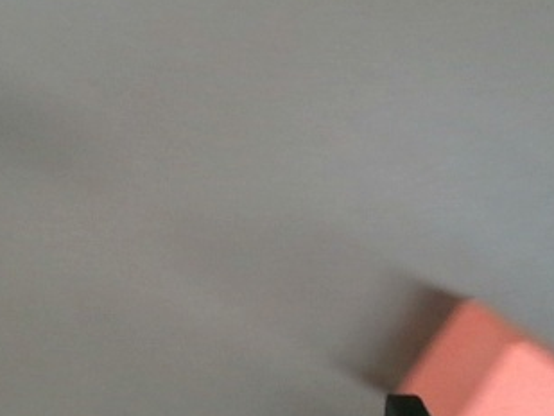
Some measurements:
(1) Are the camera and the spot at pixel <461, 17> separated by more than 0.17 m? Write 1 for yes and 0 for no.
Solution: 1
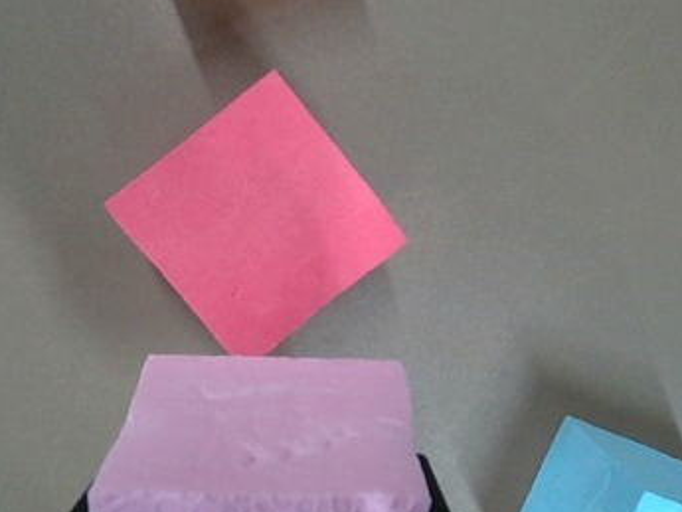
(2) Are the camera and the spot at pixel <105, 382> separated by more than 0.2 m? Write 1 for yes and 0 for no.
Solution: 1
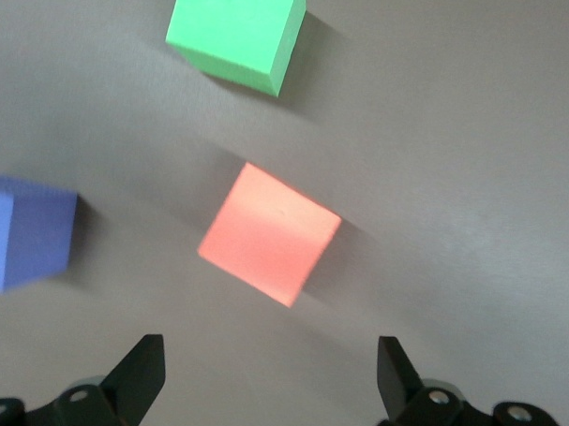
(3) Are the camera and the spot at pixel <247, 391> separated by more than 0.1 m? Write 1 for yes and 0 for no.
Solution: 1
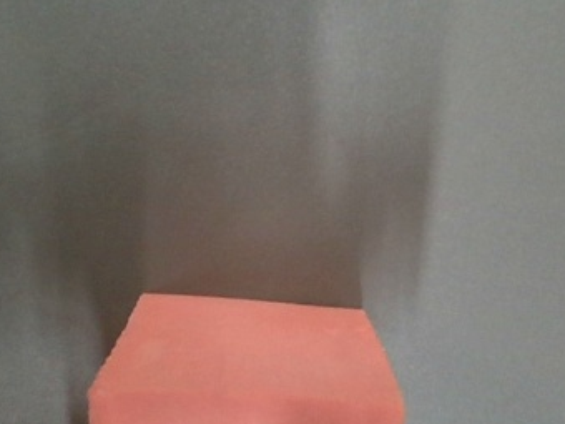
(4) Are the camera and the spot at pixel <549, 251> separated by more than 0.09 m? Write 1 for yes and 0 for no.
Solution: 1
